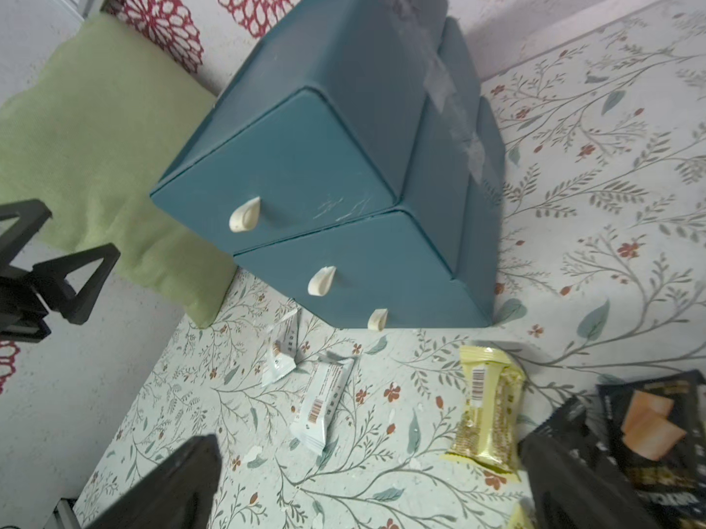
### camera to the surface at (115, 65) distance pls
57.1cm

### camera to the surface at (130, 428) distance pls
59.4cm

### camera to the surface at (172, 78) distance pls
62.6cm

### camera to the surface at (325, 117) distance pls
14.7cm

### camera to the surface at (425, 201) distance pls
19.6cm

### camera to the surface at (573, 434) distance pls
18.3cm

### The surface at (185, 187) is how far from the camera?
22.4cm

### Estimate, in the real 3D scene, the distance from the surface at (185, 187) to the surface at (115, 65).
51.7cm

